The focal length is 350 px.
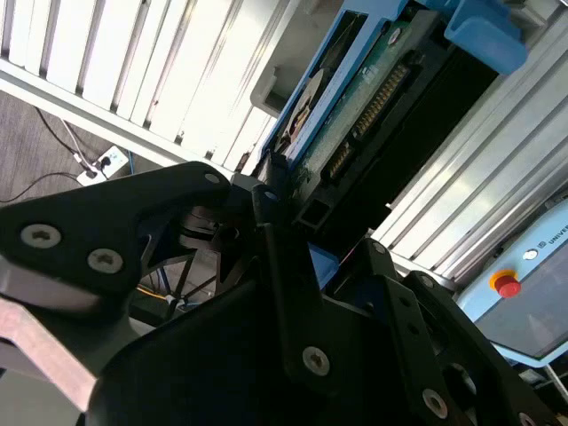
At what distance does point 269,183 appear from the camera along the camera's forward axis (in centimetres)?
13.4

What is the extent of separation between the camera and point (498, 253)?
18.79 inches

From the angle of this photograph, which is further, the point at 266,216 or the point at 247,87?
the point at 247,87

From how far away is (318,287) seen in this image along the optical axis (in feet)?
0.275

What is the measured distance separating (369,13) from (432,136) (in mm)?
67

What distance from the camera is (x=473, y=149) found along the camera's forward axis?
0.420 metres

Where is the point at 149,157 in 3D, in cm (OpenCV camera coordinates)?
(-16.4, -6.7, 43.4)

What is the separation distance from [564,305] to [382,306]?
578mm

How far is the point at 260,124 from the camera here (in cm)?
41.2

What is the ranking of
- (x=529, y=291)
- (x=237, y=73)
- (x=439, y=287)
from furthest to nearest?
(x=529, y=291)
(x=237, y=73)
(x=439, y=287)

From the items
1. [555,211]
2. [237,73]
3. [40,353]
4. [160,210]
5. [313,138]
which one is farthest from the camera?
[555,211]

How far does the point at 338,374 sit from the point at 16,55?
1.551ft

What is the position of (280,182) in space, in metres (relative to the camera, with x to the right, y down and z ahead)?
(-0.001, -0.011, 0.138)

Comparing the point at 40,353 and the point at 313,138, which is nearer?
the point at 40,353

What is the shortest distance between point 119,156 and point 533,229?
4.292ft

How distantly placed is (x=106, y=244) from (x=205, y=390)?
0.035 meters

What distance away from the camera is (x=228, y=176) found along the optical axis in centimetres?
44.2

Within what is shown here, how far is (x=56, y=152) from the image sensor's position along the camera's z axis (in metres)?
1.351

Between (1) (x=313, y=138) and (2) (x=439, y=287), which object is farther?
(1) (x=313, y=138)

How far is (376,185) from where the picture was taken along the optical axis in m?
0.112

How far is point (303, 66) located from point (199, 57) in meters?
0.111

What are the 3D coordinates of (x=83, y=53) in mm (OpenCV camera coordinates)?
(-213, -170, 374)

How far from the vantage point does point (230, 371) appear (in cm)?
6.3
